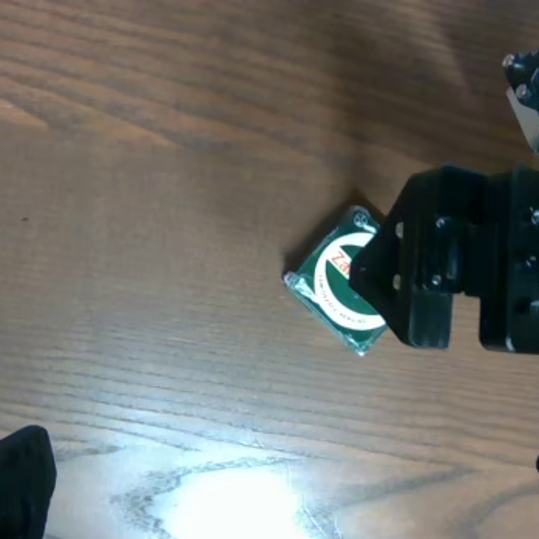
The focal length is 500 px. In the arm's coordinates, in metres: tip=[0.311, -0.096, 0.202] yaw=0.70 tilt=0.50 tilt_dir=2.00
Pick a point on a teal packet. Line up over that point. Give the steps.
Teal packet: at (315, 283)
Where the gripper would land: (241, 341)
Offset right in the picture ≈ 0.040 m
Offset up in the picture ≈ 0.035 m
Picture right, in the arm's axes = (cos(yaw), sin(yaw)) = (cos(0.70), sin(0.70)) = (0.765, 0.644)
Picture up, in the arm's axes = (-sin(yaw), cos(yaw)) = (-0.644, 0.765)
Move = offset right × picture right + offset up × picture up = 0.040 × (0.765, 0.644) + 0.035 × (-0.644, 0.765) = (0.008, 0.053) m
New position = tip + move = (0.311, -0.096) + (0.008, 0.053) = (0.319, -0.043) m
Distance to move = √(0.008² + 0.053²) = 0.054 m
Already lined up (within 0.02 m)? 0.054 ≥ 0.02, so no
